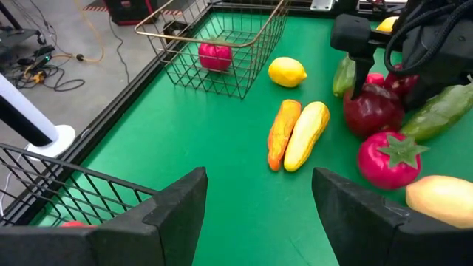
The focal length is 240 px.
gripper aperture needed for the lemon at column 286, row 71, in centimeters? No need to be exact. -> 6 cm, roughly.
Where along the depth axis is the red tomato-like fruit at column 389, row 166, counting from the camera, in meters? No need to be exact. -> The camera is 0.27 m from the red tomato-like fruit at column 389, row 166.
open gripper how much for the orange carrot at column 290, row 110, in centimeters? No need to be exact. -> Around 3 cm, I'd say.
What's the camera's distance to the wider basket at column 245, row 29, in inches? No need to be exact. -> The depth is 24 in.
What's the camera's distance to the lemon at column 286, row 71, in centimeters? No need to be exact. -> Close to 43 cm.
